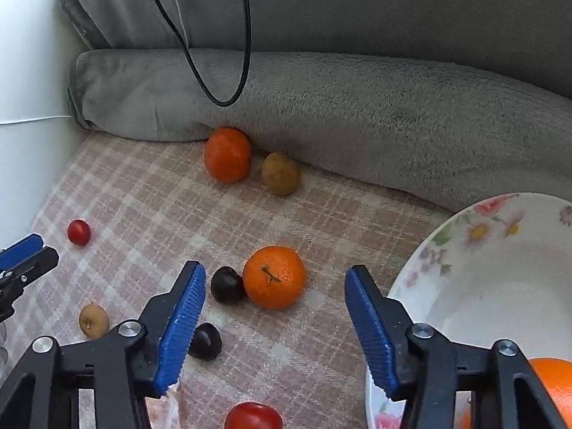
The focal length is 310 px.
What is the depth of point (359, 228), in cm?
19.4
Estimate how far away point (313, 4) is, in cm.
16.9
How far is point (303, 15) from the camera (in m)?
0.179
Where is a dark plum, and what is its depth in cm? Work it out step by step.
Pixel: (227, 285)
Edge pixels: (221, 266), (231, 304)
Size in the image = √((231 − 221)² + (304 − 266)²) = 39 px
Physical size ≈ 2.4 cm
Distance from the camera = focal length × physical size ÷ size in the image = 310 × 2.4 ÷ 39 = 19.1 cm
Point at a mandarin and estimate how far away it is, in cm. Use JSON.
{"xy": [274, 284], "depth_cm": 16.1}
